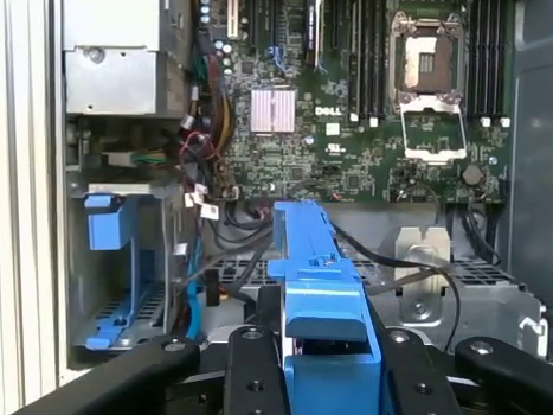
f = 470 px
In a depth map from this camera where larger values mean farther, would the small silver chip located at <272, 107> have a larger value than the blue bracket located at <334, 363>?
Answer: Yes.
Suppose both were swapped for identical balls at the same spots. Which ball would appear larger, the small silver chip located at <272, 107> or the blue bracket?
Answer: The blue bracket.
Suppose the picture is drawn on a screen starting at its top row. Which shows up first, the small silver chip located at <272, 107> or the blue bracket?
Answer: The small silver chip.
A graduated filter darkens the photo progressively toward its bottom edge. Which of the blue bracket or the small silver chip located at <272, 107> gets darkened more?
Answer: The blue bracket.
